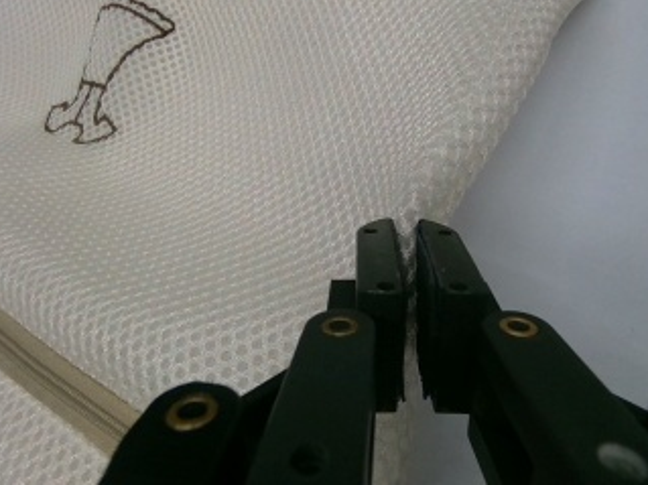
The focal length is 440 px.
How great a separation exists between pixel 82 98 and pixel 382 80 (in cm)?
14.7

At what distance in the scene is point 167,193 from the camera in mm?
178

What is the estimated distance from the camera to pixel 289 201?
0.16 m

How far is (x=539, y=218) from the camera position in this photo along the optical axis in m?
0.14

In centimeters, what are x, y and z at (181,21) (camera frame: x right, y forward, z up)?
(-6.7, 21.6, 10.6)

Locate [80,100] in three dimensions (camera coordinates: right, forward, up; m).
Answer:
(-0.115, 0.220, 0.068)

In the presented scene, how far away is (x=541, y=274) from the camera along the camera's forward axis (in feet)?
0.42

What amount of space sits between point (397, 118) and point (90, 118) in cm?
14.4

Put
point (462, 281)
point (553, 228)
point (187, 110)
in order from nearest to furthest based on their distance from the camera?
point (462, 281) < point (553, 228) < point (187, 110)

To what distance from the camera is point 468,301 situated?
7.2 centimetres

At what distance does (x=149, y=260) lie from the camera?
154mm

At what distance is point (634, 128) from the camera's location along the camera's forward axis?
0.14 metres

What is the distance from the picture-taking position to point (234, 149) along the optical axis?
18.1cm

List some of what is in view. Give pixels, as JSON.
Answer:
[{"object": "mesh", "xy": [240, 151]}]

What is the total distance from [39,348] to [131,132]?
0.10 metres

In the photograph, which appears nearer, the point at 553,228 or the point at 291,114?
the point at 553,228

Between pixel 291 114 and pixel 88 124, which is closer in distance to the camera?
pixel 291 114

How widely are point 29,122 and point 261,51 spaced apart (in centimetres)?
12.0
